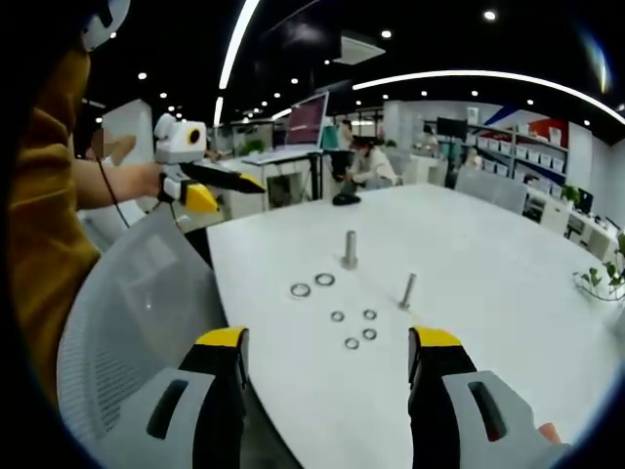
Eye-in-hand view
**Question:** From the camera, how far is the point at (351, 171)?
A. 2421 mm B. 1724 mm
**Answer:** A

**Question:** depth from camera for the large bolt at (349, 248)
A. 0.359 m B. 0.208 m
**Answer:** A

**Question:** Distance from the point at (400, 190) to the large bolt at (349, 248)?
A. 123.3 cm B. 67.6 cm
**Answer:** B

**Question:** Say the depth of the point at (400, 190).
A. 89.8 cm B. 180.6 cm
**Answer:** A

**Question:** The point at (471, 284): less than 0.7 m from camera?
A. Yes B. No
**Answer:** A

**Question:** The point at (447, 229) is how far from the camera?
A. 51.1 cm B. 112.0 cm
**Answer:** A

